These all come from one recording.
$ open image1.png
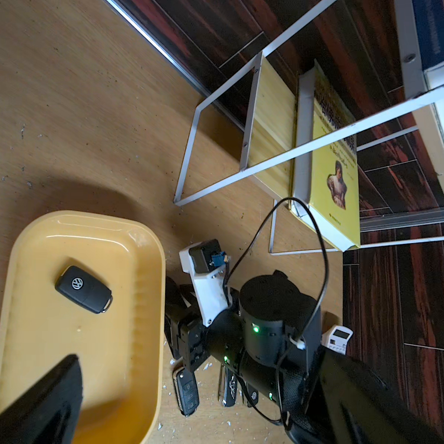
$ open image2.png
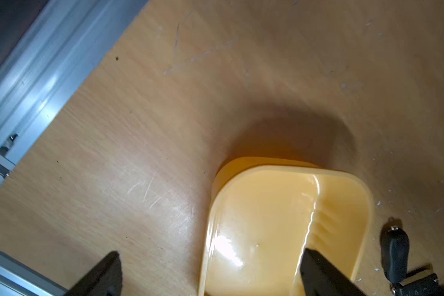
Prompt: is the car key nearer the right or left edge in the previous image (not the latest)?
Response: left

